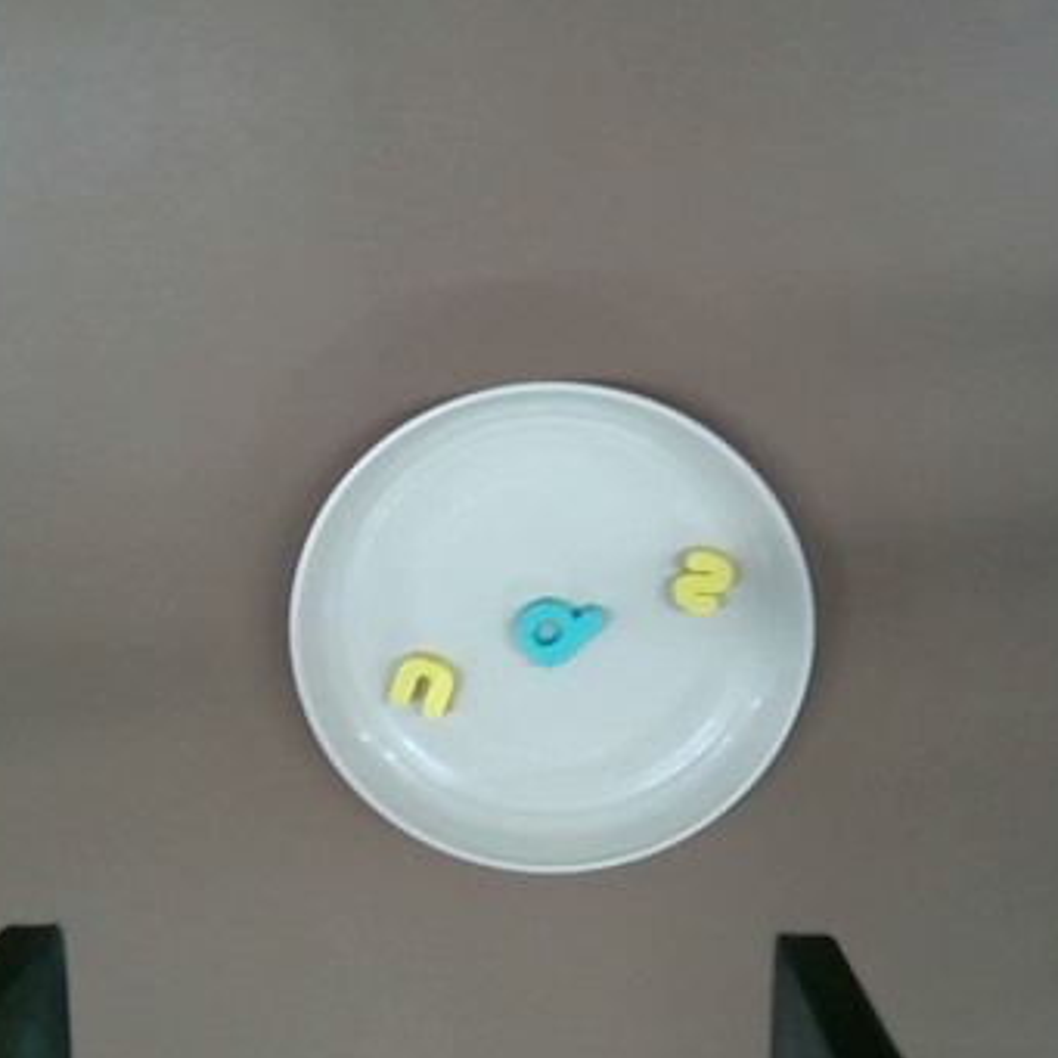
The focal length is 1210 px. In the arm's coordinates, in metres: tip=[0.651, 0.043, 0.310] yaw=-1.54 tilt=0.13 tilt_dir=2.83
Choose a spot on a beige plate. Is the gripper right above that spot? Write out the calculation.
Beige plate: pixel (442, 488)
Spot straight below the gripper: (508, 486)
Gap right in the picture ~ -0.025 m
Gap up in the picture ~ -0.001 m
Picture right, in the arm's axes = (cos(yaw), sin(yaw)) = (cos(-1.54), sin(-1.54)) = (0.031, -1.000)
Picture up, in the arm's axes = (-sin(yaw), cos(yaw)) = (1.000, 0.031)
Move = gap right * picture right + gap up * picture up = -0.025 * (0.031, -1.000) + (-0.001) * (1.000, 0.031) = (-0.002, 0.025) m
Target = tip + move = (0.651, 0.043) + (-0.002, 0.025) = (0.649, 0.068) m
Length of the move = sqrt((-0.002)**2 + 0.025**2) = 0.025 m
Lined up (within 0.02 m)? 0.025 >= 0.02, so no
